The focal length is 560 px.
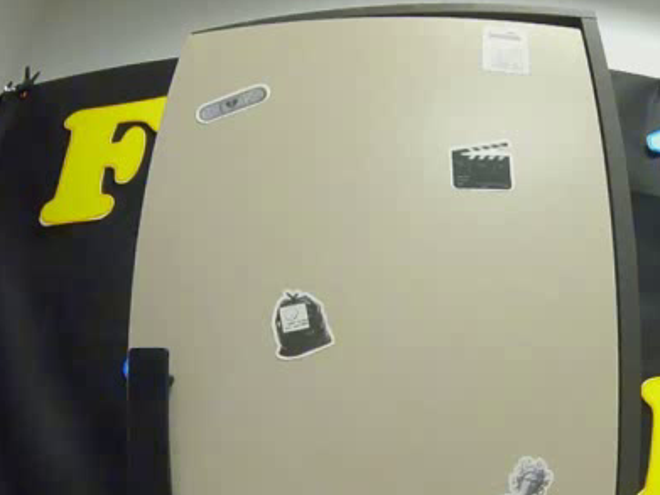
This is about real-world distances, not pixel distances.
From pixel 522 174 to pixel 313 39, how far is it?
0.227 metres

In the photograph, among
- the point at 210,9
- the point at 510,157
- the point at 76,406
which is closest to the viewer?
the point at 510,157

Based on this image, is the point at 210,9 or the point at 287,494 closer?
the point at 287,494

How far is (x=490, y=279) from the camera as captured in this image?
340mm

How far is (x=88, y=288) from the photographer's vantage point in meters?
0.917

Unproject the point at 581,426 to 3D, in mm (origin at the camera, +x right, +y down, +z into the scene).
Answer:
(157, 123, 297)

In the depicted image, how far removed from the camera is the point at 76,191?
39.15 inches

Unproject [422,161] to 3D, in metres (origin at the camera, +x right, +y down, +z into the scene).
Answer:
(0.063, -0.071, 0.380)

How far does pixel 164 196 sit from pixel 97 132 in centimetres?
75.4

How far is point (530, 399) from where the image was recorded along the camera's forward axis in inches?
12.15

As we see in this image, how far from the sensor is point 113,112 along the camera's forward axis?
1051 mm

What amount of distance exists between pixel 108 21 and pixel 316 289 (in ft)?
3.959

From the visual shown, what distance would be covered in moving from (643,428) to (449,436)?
66.9cm

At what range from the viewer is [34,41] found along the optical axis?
1150 millimetres

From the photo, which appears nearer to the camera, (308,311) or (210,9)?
(308,311)

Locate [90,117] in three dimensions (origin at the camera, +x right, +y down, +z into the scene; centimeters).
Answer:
(-50.8, -33.5, 105.4)

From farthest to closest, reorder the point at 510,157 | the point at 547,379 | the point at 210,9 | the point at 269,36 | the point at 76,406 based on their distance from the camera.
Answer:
1. the point at 210,9
2. the point at 76,406
3. the point at 269,36
4. the point at 510,157
5. the point at 547,379

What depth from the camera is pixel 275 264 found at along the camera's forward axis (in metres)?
0.374

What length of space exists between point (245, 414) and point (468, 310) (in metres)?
0.166

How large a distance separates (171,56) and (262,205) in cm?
94.0

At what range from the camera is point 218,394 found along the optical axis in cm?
35.0

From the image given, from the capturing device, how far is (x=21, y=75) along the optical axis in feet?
3.679
